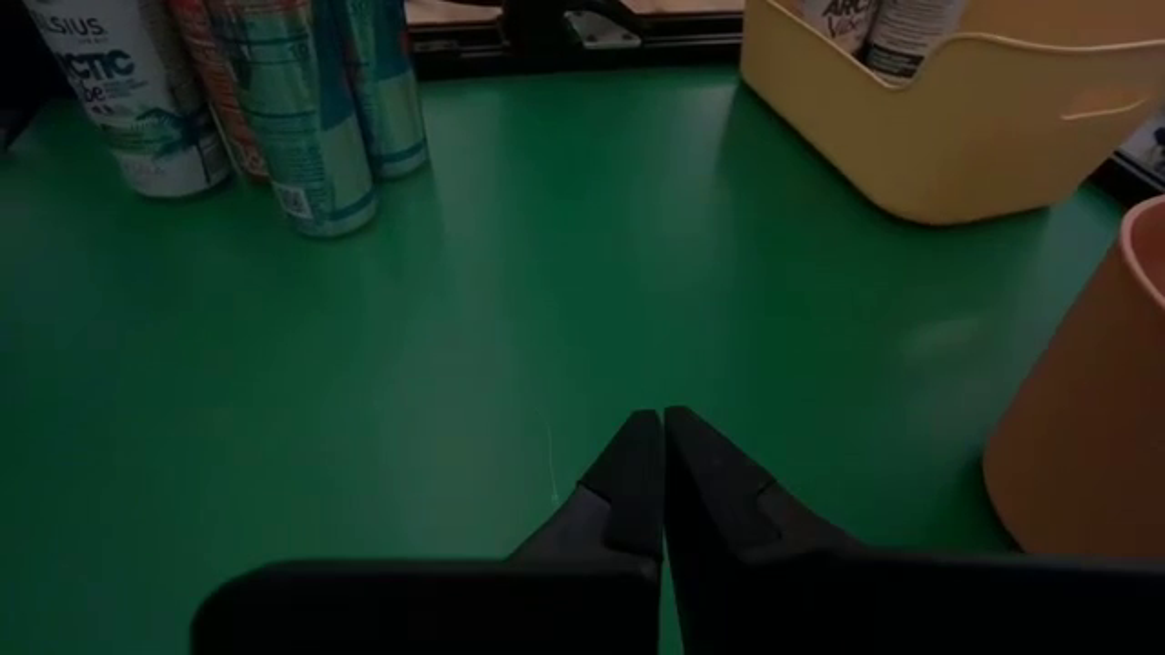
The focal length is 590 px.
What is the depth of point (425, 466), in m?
0.243
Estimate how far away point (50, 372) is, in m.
0.266
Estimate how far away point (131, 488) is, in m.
0.230
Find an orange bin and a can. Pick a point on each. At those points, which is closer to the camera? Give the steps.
Orange bin: at (965, 146), depth ≈ 32.0 cm
Can: at (111, 37), depth ≈ 28.3 cm
Comparison: 28.3 < 32.0
Answer: can
